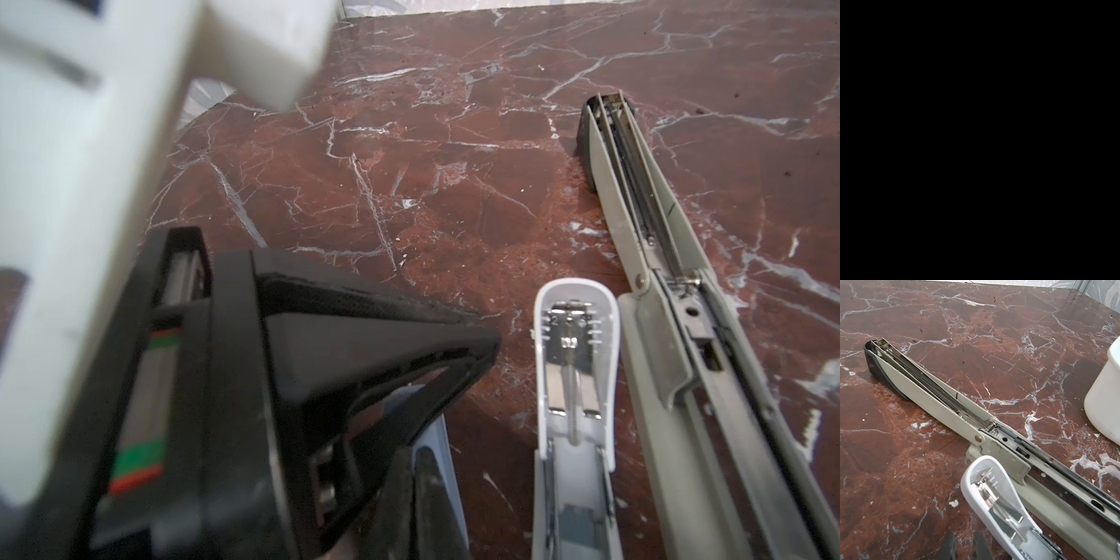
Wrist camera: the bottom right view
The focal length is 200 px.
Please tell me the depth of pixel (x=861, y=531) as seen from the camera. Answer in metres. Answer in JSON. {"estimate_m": 0.110}
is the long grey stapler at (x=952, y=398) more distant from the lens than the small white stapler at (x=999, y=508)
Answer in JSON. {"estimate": true}
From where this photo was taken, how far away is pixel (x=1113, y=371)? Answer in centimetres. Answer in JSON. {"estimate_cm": 19.2}
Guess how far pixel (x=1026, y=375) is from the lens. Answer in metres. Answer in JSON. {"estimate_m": 0.267}
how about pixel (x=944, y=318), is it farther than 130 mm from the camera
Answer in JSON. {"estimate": true}
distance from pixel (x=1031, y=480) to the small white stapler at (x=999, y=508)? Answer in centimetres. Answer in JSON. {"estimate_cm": 3.8}
